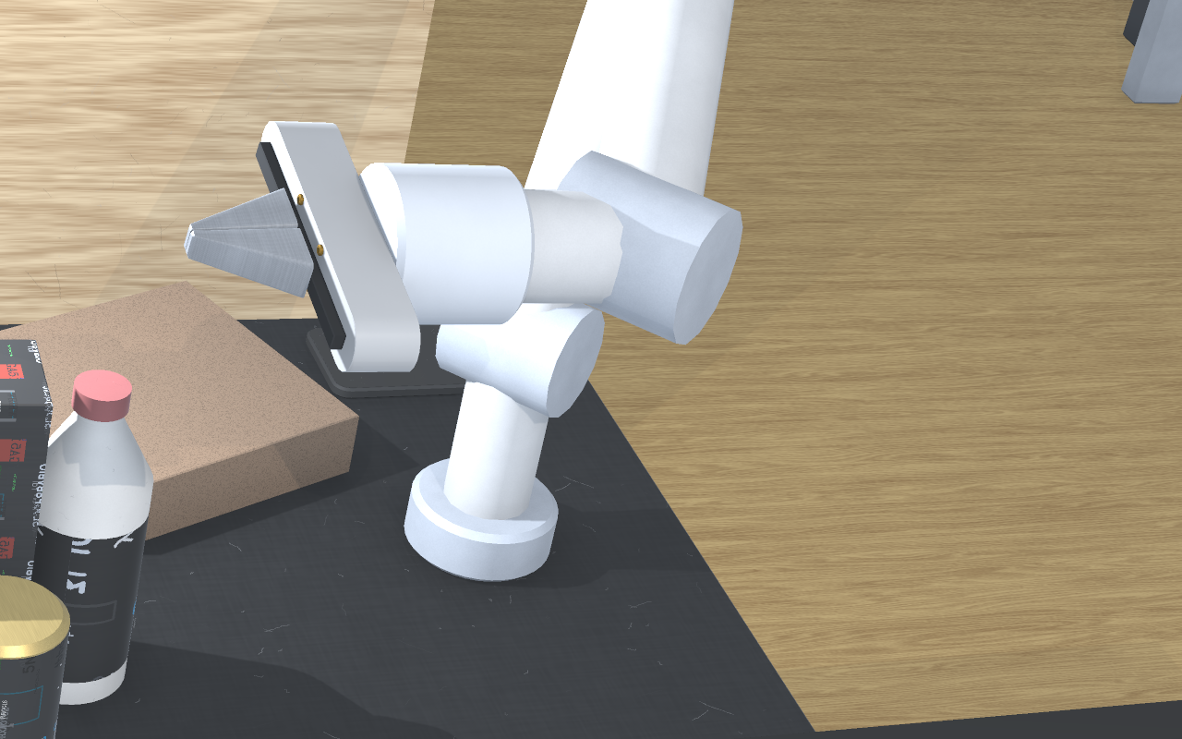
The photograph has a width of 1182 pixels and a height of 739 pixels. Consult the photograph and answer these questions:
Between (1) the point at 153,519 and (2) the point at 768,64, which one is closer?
(1) the point at 153,519

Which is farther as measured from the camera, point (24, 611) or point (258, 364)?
point (258, 364)

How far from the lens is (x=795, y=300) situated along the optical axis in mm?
3426

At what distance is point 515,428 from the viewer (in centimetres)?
172.7

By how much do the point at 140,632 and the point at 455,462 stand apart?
0.221 metres

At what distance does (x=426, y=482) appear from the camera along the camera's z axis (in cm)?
177.9

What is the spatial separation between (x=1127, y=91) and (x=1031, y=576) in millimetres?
1303

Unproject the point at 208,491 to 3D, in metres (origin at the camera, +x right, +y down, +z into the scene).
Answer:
(-0.229, 0.073, 1.747)

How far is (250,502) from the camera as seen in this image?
178.1cm

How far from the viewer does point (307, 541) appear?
1.763 metres

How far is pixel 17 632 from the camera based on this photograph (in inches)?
56.51

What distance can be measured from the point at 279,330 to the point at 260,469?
21.1 cm

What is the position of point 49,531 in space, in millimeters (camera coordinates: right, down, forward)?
(-284, 85, 1533)

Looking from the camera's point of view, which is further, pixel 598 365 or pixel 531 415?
pixel 598 365

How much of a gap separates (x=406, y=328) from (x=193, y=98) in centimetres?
101.7

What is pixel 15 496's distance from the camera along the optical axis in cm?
147.9

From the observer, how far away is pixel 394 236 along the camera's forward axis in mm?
1296

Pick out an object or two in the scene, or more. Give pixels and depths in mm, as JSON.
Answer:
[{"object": "bottle", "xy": [94, 532], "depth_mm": 1530}]
